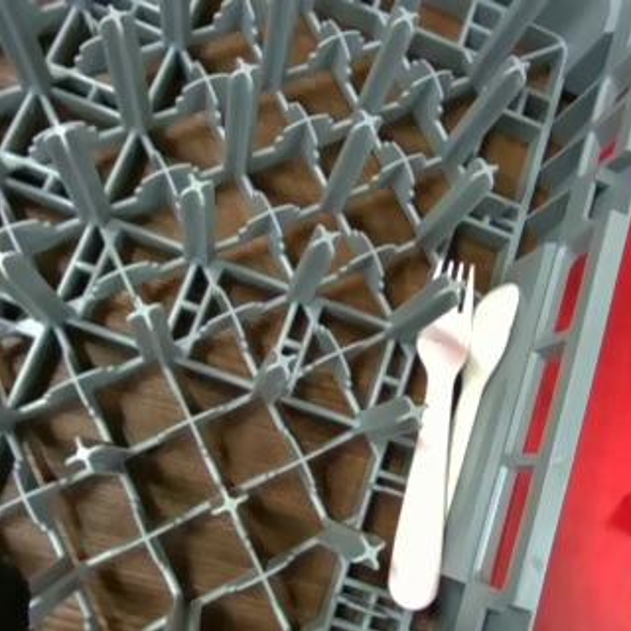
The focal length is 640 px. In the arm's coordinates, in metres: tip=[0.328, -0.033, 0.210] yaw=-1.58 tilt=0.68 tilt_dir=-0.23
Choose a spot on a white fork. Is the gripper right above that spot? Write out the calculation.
White fork: pixel (434, 454)
Where the gripper would land: (248, 518)
Offset right in the picture ≈ 0.081 m
Offset up in the picture ≈ 0.030 m
Picture right, in the arm's axes = (cos(yaw), sin(yaw)) = (cos(-1.58), sin(-1.58)) = (-0.009, -1.000)
Picture up, in the arm's axes = (-sin(yaw), cos(yaw)) = (1.000, -0.009)
Move = offset right × picture right + offset up × picture up = 0.081 × (-0.009, -1.000) + 0.030 × (1.000, -0.009) = (0.029, -0.081) m
Target = tip + move = (0.328, -0.033) + (0.029, -0.081) = (0.357, -0.114) m
Length of the move = √(0.029² + (-0.081)²) = 0.086 m
Lined up (within 0.02 m)? 0.086 ≥ 0.02, so no
